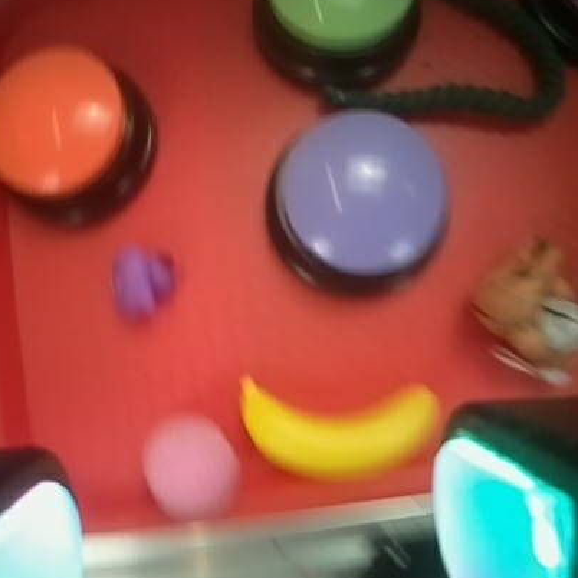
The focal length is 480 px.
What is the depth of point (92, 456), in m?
0.232
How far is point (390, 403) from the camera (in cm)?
22.5
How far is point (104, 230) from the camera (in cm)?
24.3
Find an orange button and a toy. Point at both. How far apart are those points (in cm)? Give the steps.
Orange button: pixel (52, 128), depth ≈ 21.7 cm
Toy: pixel (525, 304), depth ≈ 20.4 cm
Gap across the image ≈ 22.8 cm
Depth gap = 21.7 - 20.4 = 1.3 cm
Distance = √(gap across the image² + depth gap²) = √(22.8² + 1.3²) = 22.8 cm
